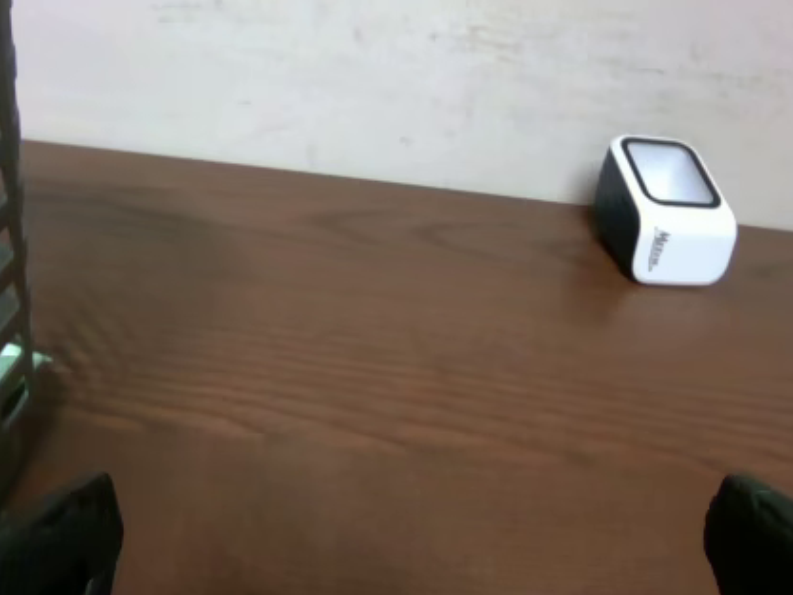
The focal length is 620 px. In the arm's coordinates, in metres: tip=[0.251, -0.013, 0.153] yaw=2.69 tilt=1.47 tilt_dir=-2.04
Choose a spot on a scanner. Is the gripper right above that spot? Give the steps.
Scanner: pixel (666, 213)
Going straight down, the gripper lands: below the picture
Error right in the picture ~ 0.213 m
Error up in the picture ~ 0.374 m
Picture right, in the arm's axes = (cos(yaw), sin(yaw)) = (cos(2.69), sin(2.69)) = (-0.900, 0.436)
Picture up, in the arm's axes = (-sin(yaw), cos(yaw)) = (-0.436, -0.900)
Move = error right * picture right + error up * picture up = 0.213 * (-0.900, 0.436) + 0.374 * (-0.436, -0.900) = (-0.355, -0.244) m
New position = tip + move = (0.251, -0.013) + (-0.355, -0.244) = (-0.104, -0.257) m
Distance to move = sqrt((-0.355)**2 + (-0.244)**2) = 0.431 m
Lined up (within 0.02 m)? 0.431 >= 0.02, so no
